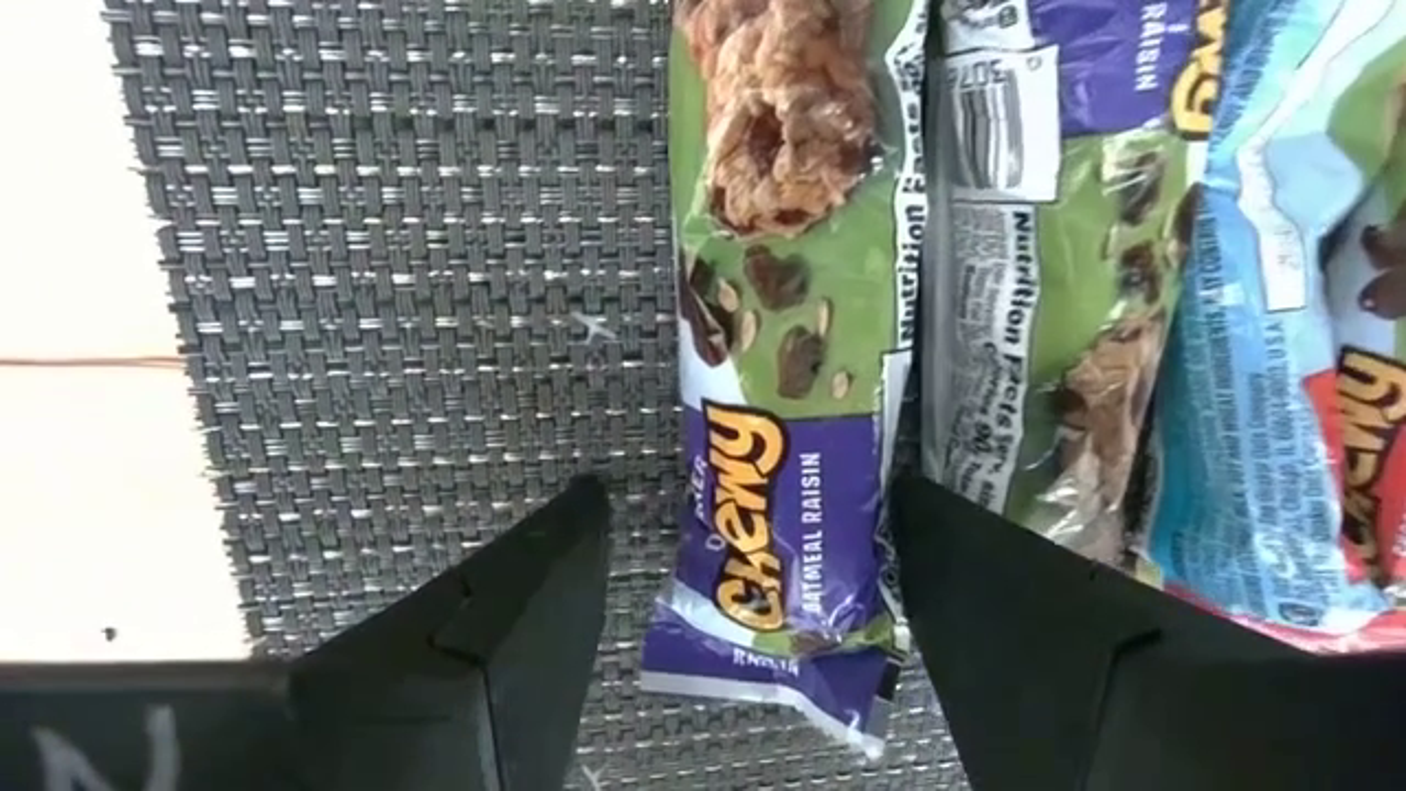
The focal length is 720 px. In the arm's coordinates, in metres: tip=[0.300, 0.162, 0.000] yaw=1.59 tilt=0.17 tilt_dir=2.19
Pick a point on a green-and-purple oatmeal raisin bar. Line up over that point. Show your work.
Green-and-purple oatmeal raisin bar: pixel (780, 354)
Going straight down, the gripper lands at: (766, 512)
Error right in the image ≈ -0.003 m
Error up in the image ≈ 0.028 m
Image right, in the arm's axes = (cos(yaw), sin(yaw)) = (cos(1.59), sin(1.59)) = (-0.019, 1.000)
Image up, in the arm's axes = (-sin(yaw), cos(yaw)) = (-1.000, -0.019)
Move = error right × image right + error up × image up = -0.003 × (-0.019, 1.000) + 0.028 × (-1.000, -0.019) = (-0.028, -0.004) m
Goal = tip + move = (0.300, 0.162) + (-0.028, -0.004) = (0.272, 0.158) m
Length of the move = √((-0.028)² + (-0.004)²) = 0.028 m
Lined up to begin with (within 0.02 m)? 0.028 ≥ 0.02, so no
